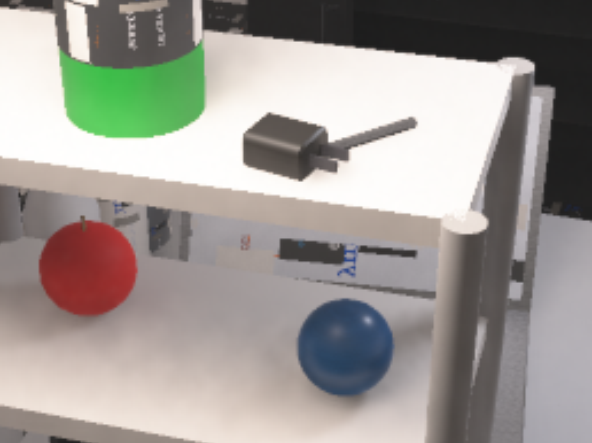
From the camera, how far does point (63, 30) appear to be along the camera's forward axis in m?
0.694

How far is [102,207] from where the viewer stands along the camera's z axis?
1.162 m

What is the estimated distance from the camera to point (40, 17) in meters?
0.841

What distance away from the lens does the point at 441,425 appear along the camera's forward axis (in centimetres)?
69.4

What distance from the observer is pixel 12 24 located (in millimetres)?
832

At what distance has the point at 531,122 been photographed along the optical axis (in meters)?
1.149
